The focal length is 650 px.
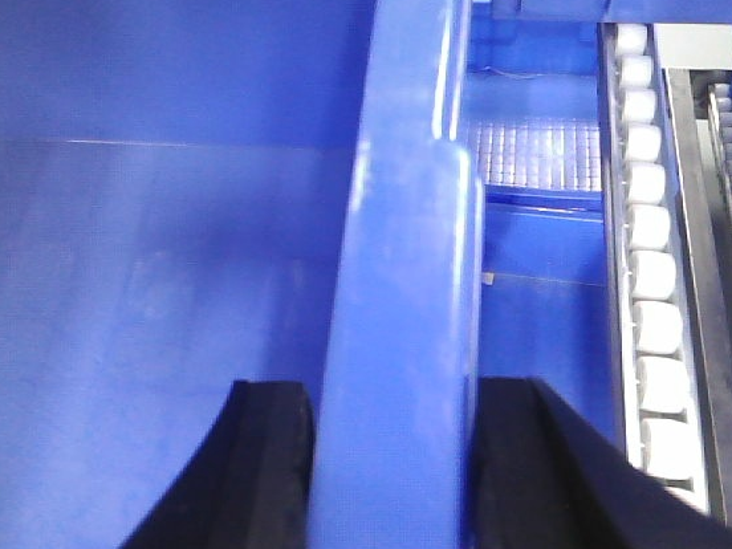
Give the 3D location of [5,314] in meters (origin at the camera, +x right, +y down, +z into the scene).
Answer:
(-0.160, 0.018, 0.297)

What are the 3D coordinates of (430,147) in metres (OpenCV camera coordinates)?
(0.012, -0.023, 0.116)

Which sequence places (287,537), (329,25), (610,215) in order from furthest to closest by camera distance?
(610,215) → (329,25) → (287,537)

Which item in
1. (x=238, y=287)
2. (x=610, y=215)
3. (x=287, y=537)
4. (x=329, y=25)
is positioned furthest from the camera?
(x=610, y=215)

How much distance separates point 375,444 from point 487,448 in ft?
0.052

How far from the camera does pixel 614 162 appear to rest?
0.471m

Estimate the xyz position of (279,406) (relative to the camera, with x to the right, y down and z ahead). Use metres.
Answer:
(-0.013, 0.020, 0.102)

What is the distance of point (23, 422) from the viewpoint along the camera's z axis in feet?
0.911

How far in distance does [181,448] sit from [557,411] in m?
0.197

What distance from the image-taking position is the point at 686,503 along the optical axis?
0.077m

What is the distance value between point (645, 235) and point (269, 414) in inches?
15.44

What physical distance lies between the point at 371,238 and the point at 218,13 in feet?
0.546

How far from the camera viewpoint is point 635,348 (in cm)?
38.4

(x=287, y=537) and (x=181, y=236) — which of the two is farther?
(x=181, y=236)

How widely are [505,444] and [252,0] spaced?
0.627 feet

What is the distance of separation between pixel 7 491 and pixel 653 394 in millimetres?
318

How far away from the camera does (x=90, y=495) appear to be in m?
0.263

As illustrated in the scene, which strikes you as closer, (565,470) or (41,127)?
(565,470)

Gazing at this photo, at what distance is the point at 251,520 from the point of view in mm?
80

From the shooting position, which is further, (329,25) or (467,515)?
(329,25)

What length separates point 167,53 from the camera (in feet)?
0.861

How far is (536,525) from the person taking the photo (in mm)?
80

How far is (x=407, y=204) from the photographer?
4.39 inches
